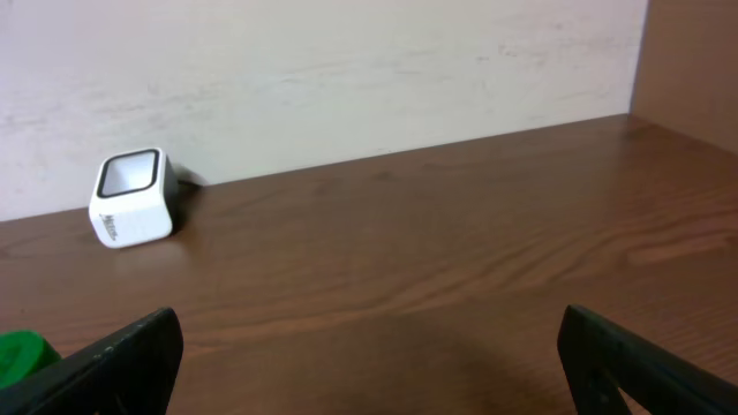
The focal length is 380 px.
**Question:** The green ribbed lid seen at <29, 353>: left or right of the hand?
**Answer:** Left.

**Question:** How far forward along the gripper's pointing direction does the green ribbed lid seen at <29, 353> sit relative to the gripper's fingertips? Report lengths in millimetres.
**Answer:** 96 mm.

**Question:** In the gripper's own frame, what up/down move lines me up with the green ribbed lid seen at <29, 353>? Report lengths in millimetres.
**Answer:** Down 105 mm.

